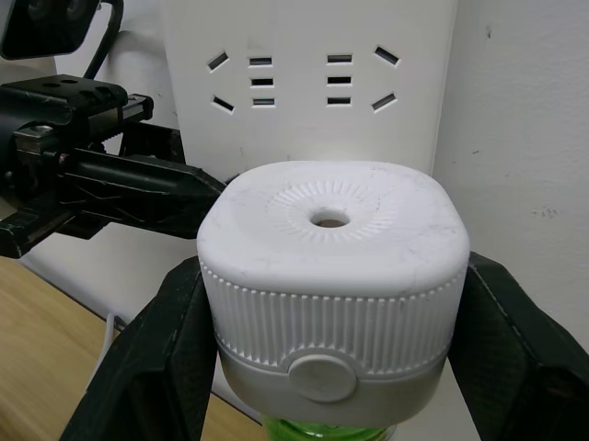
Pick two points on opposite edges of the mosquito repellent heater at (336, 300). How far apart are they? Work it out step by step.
Physical span ≈ 4.9 cm
Opposite edges: (209, 300), (459, 300)
Span in the image = 459 - 209 = 250 px
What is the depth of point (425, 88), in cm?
10.2
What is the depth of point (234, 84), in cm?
11.2
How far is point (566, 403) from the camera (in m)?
0.057
